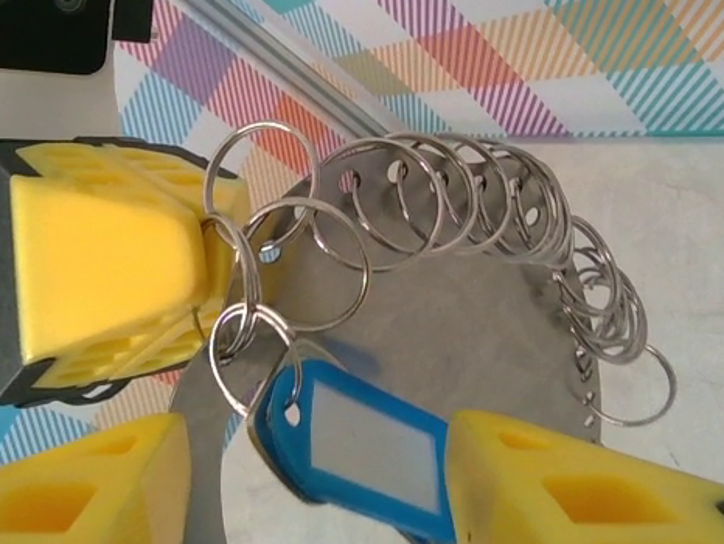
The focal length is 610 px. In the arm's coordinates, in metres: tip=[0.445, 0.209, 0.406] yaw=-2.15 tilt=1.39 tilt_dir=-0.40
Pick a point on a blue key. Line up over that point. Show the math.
Blue key: at (350, 445)
Spot straight below the gripper: (314, 443)
Offset right in the image ≈ 0.003 m
Offset up in the image ≈ 0.002 m
Image right, in the arm's axes = (cos(yaw), sin(yaw)) = (cos(-2.15), sin(-2.15)) = (-0.547, -0.837)
Image up, in the arm's axes = (-sin(yaw), cos(yaw)) = (0.837, -0.547)
Move = offset right × image right + offset up × image up = 0.003 × (-0.547, -0.837) + 0.002 × (0.837, -0.547) = (0.000, -0.004) m
Goal = tip + move = (0.445, 0.209) + (0.000, -0.004) = (0.445, 0.205) m
Distance to move = √(0.000² + (-0.004)²) = 0.004 m
Lined up already (within 0.02 m)? 0.004 < 0.02, so yes
